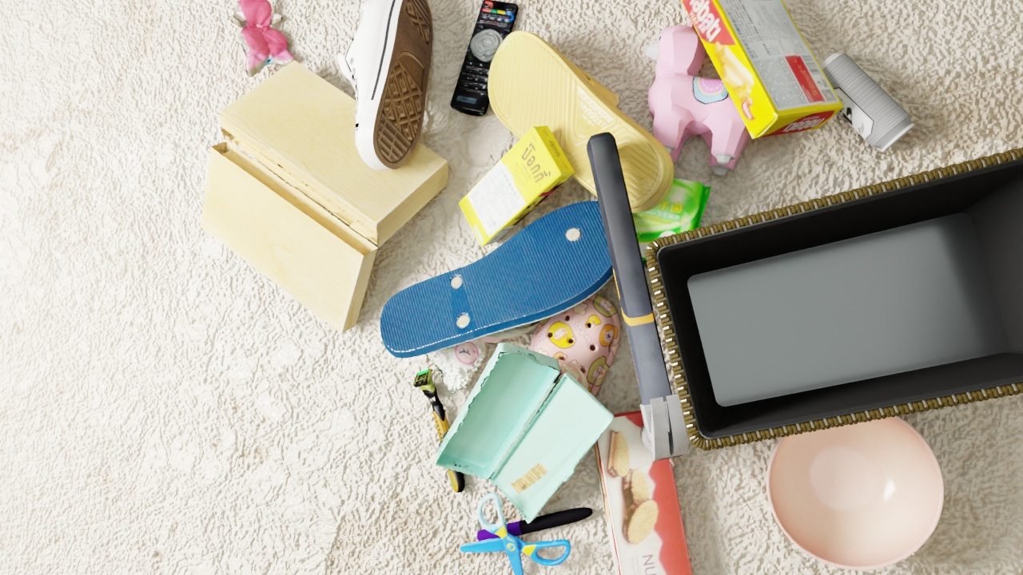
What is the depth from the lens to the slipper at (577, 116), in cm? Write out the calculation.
Edges: (493, 60), (667, 192)
Actual size across the view ≈ 23.8 cm
Size in the image = √((667 − 493)² + (192 − 60)²) = 218 px
Focal length ≈ 730 px
Depth = focal length × actual size ÷ size in the image = 730 × 23.8 ÷ 218 = 79.7 cm
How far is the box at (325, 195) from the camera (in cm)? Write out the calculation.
Edges: (220, 114), (397, 231)
Actual size across the view ≈ 25.2 cm
Size in the image = √((397 − 220)² + (231 − 114)²) = 212 px
Depth = focal length × actual size ÷ size in the image = 730 × 25.2 ÷ 212 = 86.8 cm
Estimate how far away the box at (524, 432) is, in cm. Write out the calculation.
Edges: (556, 359), (479, 478)
Actual size across the view ≈ 14.7 cm
Size in the image = √((556 − 479)² + (478 − 359)²) = 142 px
Depth = focal length × actual size ÷ size in the image = 730 × 14.7 ÷ 142 = 75.6 cm
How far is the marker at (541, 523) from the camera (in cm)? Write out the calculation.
Edges: (476, 538), (592, 510)
Actual size across the view ≈ 13.1 cm
Size in the image = √((592 − 476)² + (538 − 510)²) = 119 px
Depth = focal length × actual size ÷ size in the image = 730 × 13.1 ÷ 119 = 80.4 cm
